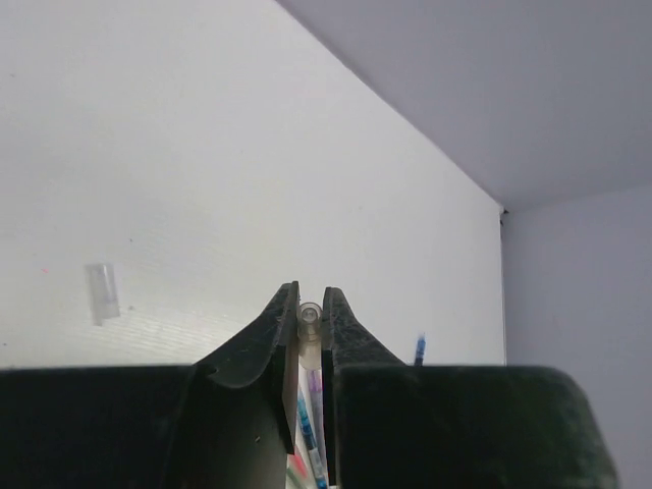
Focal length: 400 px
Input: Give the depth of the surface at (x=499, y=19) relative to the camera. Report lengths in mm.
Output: Roughly 463 mm
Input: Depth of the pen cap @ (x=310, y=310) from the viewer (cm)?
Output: Roughly 13.3 cm
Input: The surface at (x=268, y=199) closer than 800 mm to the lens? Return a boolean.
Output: True
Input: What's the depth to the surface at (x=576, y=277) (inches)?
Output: Roughly 30.6 in
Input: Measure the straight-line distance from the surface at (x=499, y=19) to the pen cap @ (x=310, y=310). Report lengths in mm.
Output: Roughly 486 mm
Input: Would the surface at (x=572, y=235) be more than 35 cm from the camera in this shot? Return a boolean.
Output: True
